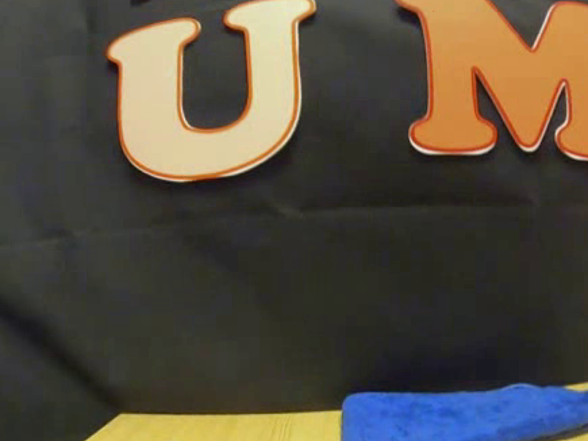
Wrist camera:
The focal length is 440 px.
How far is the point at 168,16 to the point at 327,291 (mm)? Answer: Estimated: 554 millimetres.
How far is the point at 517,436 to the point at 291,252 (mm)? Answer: Estimated: 395 millimetres.
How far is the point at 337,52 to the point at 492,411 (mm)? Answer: Estimated: 587 millimetres.
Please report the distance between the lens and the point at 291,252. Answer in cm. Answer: Roughly 58.5 centimetres from the viewpoint.
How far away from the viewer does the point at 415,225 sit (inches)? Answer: About 21.9 inches.
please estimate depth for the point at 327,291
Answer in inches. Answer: Its depth is about 22.9 inches.
